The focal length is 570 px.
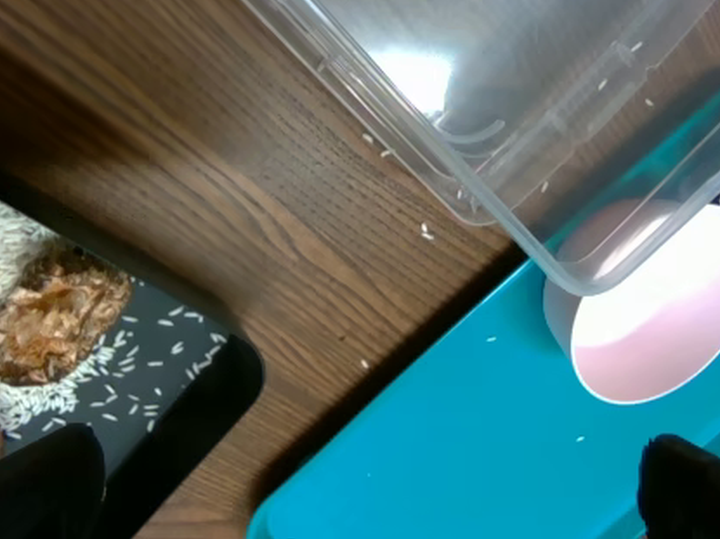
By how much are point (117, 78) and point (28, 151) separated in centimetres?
4.4

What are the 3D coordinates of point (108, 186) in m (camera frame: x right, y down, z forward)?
(-0.103, -0.034, 0.231)

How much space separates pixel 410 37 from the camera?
0.241 m

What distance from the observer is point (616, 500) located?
446mm

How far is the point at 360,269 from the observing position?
11.20 inches

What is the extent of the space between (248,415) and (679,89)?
0.952ft

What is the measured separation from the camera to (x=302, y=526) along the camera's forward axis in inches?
13.67

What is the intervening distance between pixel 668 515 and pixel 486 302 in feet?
0.733

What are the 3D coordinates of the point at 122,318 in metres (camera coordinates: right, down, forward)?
(-0.106, 0.022, 0.254)

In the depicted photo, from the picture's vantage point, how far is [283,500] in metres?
0.333

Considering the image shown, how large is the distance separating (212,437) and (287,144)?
0.452 feet

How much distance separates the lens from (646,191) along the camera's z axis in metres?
0.204

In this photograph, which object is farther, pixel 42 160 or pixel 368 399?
pixel 368 399

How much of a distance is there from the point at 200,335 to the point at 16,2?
0.497 feet

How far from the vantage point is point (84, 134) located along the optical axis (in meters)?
0.220

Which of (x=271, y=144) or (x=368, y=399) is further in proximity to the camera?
(x=368, y=399)

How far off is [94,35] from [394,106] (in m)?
0.120

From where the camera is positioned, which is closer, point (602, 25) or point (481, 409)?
point (602, 25)

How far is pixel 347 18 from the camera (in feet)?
0.755

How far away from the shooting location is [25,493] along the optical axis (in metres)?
0.076

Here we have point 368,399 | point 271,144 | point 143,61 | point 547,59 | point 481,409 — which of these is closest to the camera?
point 143,61

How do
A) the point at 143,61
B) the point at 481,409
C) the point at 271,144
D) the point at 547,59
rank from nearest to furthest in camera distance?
the point at 143,61 → the point at 271,144 → the point at 547,59 → the point at 481,409

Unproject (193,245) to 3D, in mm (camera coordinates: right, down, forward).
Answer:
(-74, -11, 253)
